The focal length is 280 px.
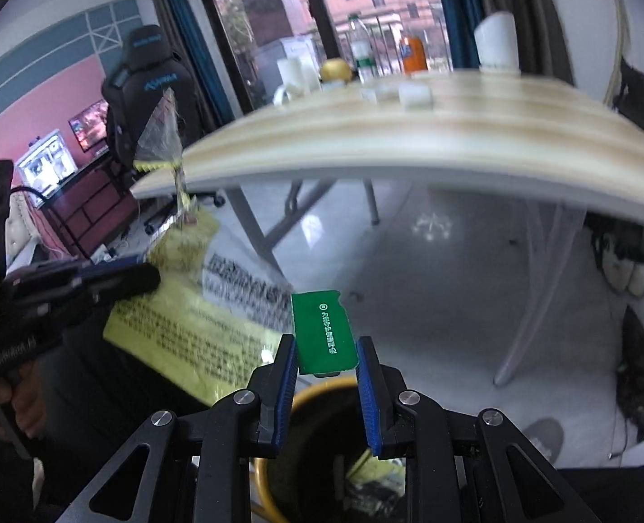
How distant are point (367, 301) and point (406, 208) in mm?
466

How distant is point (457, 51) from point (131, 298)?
152.9 cm

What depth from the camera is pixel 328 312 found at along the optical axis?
12.5cm

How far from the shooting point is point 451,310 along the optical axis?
2.082 feet

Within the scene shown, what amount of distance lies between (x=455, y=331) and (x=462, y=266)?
0.222m

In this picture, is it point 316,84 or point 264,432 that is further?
point 316,84

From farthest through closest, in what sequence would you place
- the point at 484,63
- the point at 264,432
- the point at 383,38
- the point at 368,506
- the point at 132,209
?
the point at 383,38, the point at 132,209, the point at 484,63, the point at 368,506, the point at 264,432

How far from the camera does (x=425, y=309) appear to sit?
2.179ft

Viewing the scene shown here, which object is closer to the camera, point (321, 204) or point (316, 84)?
point (316, 84)

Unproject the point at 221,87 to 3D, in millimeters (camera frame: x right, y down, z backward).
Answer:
(-825, -1431, -1859)

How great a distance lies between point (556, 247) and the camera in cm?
22.8

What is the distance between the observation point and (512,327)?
539 millimetres

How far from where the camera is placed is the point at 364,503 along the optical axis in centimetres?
34.6

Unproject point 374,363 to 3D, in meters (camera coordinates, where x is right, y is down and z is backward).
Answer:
(0.019, 0.036, -0.094)

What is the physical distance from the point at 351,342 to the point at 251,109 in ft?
8.175

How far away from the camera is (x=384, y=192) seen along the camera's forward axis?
3.770 ft

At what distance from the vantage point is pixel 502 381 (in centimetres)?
43.6

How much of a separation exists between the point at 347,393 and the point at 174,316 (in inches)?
11.30

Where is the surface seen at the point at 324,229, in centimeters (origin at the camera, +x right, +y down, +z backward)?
(1.0, -12.0, -105.4)

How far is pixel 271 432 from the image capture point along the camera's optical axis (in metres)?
0.064

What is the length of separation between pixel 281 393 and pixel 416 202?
1067 mm

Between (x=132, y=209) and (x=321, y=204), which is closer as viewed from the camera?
(x=321, y=204)

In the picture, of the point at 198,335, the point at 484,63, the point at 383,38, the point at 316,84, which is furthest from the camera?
the point at 383,38
